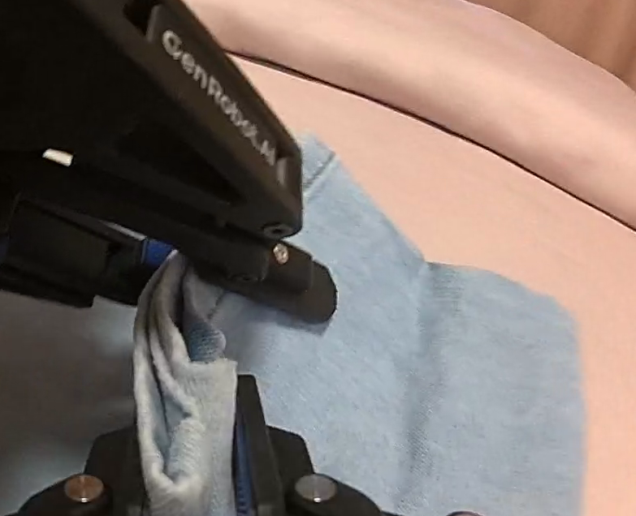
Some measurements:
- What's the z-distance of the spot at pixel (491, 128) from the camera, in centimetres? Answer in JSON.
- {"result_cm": 47.7}
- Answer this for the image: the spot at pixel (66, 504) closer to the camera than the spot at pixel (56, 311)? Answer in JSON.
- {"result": true}
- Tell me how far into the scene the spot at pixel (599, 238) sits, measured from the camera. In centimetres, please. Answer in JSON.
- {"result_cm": 41.7}
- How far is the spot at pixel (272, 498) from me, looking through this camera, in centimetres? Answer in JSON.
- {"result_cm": 7.3}
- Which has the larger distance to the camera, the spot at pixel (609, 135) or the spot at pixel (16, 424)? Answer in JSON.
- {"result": "spot at pixel (609, 135)"}
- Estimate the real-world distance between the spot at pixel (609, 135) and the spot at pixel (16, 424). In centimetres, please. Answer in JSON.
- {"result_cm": 57.0}
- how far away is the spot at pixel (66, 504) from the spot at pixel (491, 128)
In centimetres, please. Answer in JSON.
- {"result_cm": 49.7}
